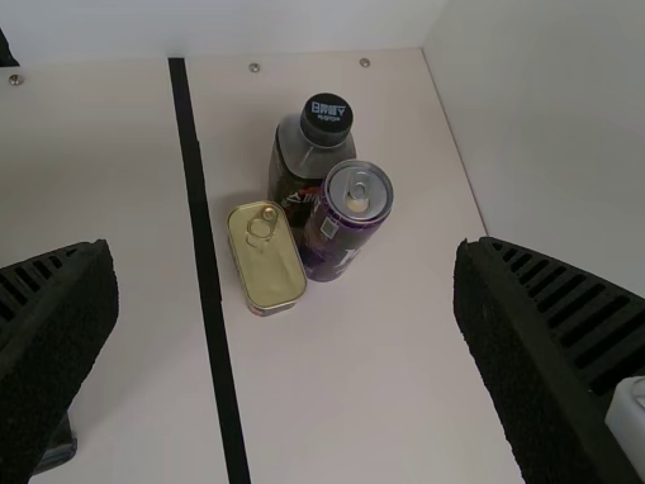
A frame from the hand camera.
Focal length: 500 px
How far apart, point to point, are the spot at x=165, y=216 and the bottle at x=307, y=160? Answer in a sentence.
The direct distance between the spot at x=165, y=216 and the bottle at x=307, y=160 works out to 0.179 m.
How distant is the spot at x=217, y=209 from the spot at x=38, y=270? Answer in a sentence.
Going straight from the spot at x=38, y=270 to the spot at x=217, y=209 covers 0.423 m.
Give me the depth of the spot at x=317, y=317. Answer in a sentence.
Along the camera's viewing axis, the spot at x=317, y=317 is 0.495 m out.
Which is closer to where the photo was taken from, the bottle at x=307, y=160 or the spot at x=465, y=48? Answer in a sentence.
Between the bottle at x=307, y=160 and the spot at x=465, y=48, the lens is nearest to the bottle at x=307, y=160.
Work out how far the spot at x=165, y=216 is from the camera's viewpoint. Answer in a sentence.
Looking through the camera, the spot at x=165, y=216 is about 0.500 m away.
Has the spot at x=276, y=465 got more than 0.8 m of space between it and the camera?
Nope
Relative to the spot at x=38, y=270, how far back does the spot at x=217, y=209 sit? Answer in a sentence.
The spot at x=217, y=209 sits deeper in the scene than the spot at x=38, y=270, by 0.418 m.
